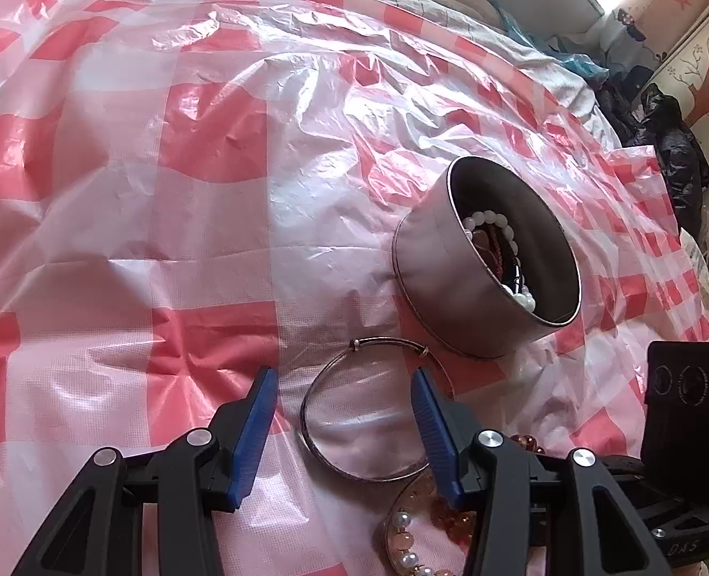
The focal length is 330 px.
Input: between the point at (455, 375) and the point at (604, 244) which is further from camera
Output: The point at (604, 244) is the farther one.
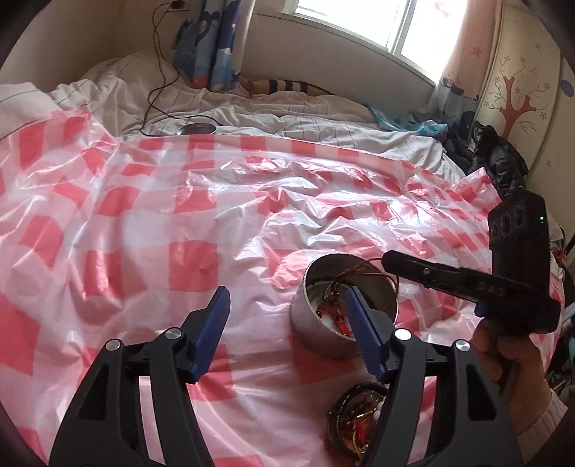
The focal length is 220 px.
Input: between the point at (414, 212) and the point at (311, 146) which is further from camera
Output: The point at (311, 146) is the farther one.
